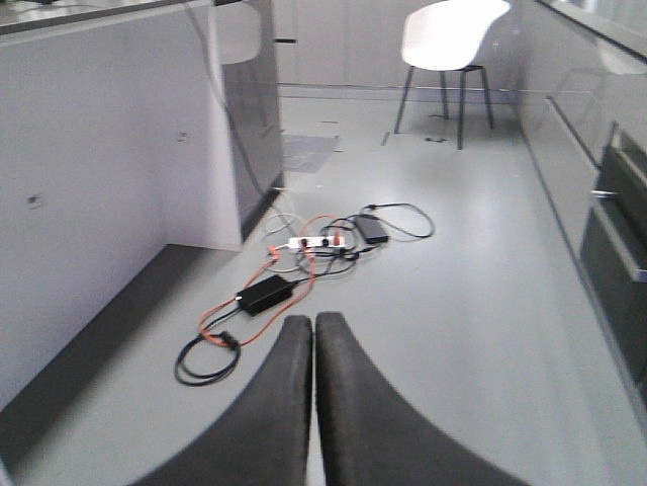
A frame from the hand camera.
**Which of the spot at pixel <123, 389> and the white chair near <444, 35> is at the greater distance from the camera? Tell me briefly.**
the white chair near <444, 35>

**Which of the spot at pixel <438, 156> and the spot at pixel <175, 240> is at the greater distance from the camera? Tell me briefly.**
the spot at pixel <438, 156>

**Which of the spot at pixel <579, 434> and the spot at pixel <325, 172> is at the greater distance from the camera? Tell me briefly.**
the spot at pixel <325, 172>

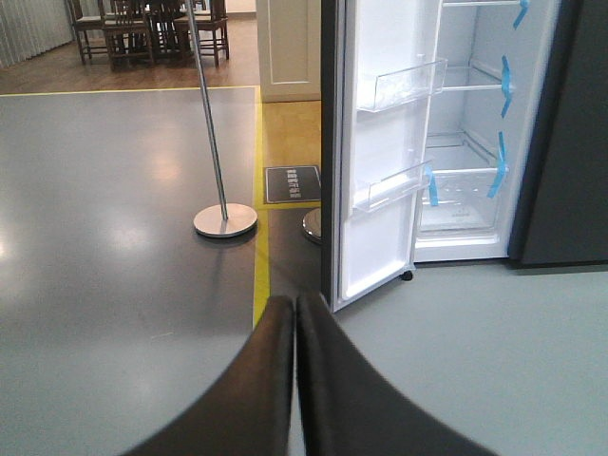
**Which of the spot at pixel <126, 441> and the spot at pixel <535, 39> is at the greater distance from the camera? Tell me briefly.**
the spot at pixel <535, 39>

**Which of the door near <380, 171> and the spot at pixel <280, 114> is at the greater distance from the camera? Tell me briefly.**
the spot at pixel <280, 114>

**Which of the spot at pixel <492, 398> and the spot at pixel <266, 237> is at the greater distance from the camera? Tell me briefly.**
the spot at pixel <266, 237>

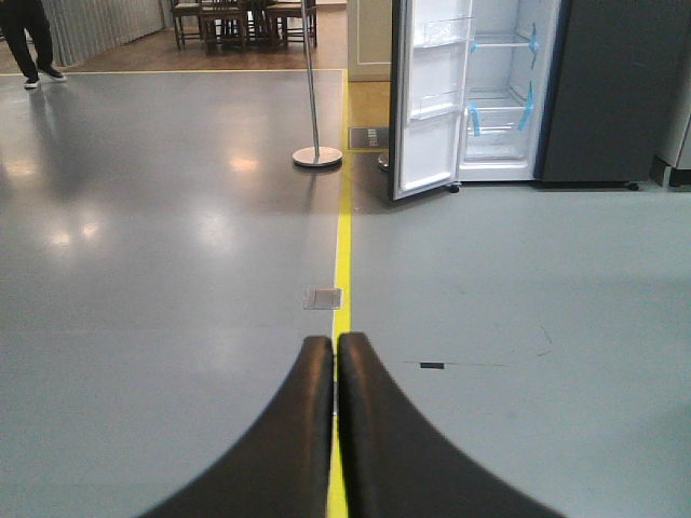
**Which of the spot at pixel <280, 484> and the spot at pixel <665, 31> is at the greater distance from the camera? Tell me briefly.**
the spot at pixel <665, 31>

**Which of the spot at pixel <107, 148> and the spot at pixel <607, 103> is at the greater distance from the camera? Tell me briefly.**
the spot at pixel <107, 148>

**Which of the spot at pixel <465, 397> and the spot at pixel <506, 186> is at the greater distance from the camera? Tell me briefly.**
the spot at pixel <506, 186>

